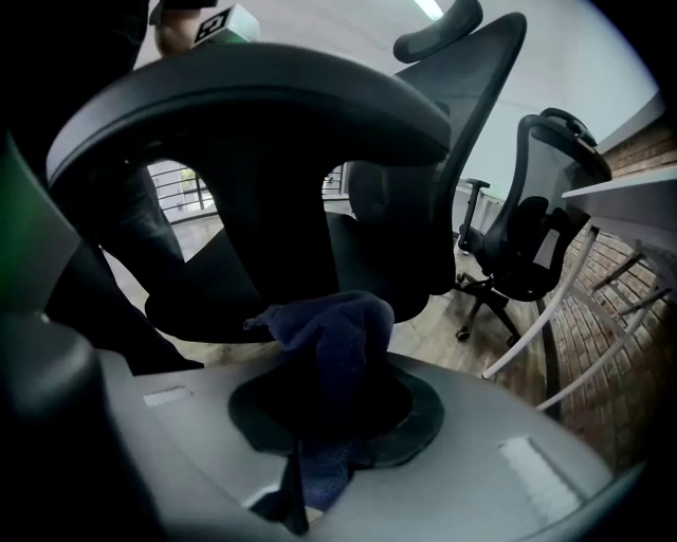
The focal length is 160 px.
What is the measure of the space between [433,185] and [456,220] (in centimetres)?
240.9

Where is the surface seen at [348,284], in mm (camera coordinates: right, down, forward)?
(10, 18, 224)

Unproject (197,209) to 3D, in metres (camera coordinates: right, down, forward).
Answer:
(-2.436, -1.051, 2.055)

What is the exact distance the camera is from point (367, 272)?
0.26m

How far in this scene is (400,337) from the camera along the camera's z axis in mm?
687

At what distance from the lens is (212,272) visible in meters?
0.20

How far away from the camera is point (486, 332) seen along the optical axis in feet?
2.29

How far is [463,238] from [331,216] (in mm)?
704

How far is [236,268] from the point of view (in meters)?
0.22

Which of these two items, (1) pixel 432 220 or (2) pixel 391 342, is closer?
(1) pixel 432 220

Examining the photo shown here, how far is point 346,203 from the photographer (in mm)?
3201

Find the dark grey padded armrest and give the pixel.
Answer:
(243, 116)

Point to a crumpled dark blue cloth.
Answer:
(333, 324)

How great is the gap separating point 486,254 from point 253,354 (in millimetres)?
1055

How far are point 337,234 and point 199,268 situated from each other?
303 mm

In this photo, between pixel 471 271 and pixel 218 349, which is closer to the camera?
pixel 218 349

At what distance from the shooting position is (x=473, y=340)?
66.1cm

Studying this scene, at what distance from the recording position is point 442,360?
581 millimetres

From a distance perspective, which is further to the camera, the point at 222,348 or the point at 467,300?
the point at 467,300
